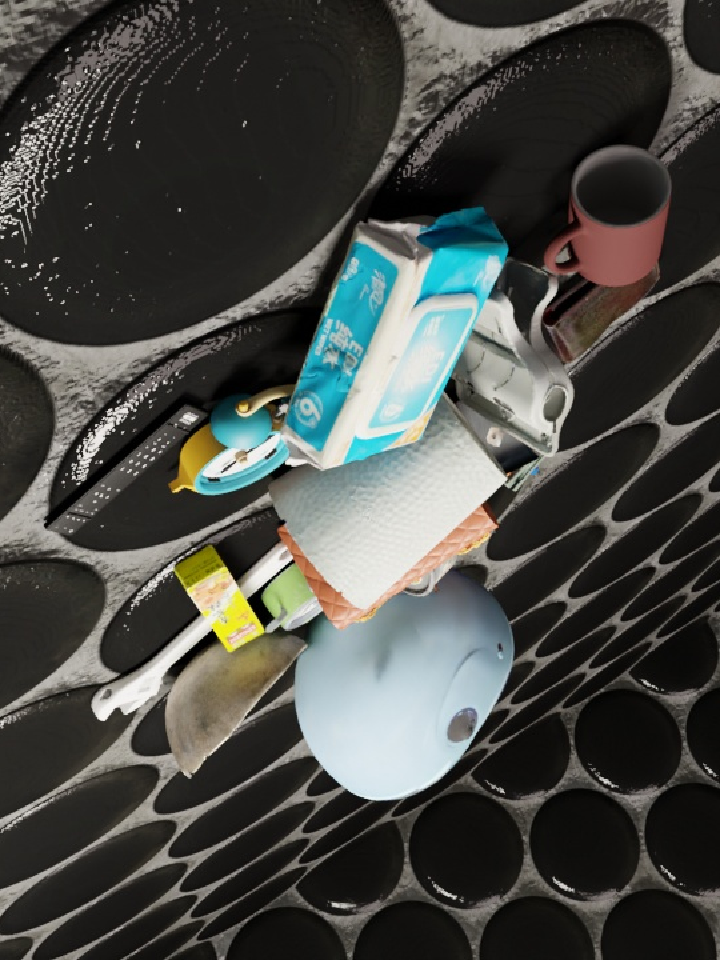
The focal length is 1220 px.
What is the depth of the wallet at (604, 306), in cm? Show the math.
Edge pixels: (558, 358), (656, 265)
Actual span ≈ 12.1 cm
Span in the image = √((656 - 558)² + (358 - 265)²) = 135 px
Depth = focal length × actual span / span in the image = 1220 × 12.1 / 135 = 109.3 cm
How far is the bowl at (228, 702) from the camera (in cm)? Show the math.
Edge pixels: (295, 635), (179, 769)
Actual span ≈ 18.0 cm
Span in the image = √((295 - 179)² + (769 - 635)²) = 177 px
Depth = focal length × actual span / span in the image = 1220 × 18.0 / 177 = 124.1 cm
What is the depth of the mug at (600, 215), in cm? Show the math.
Edge pixels: (631, 145), (595, 285)
Actual span ≈ 10.9 cm
Span in the image = √((631 - 595)² + (285 - 145)²) = 145 px
Depth = focal length × actual span / span in the image = 1220 × 10.9 / 145 = 91.7 cm
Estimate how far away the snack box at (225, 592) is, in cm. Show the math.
Edge pixels: (190, 554), (246, 643)
Actual span ≈ 9.7 cm
Span in the image = √((246 - 190)² + (643 - 554)²) = 105 px
Depth = focal length × actual span / span in the image = 1220 × 9.7 / 105 = 112.7 cm
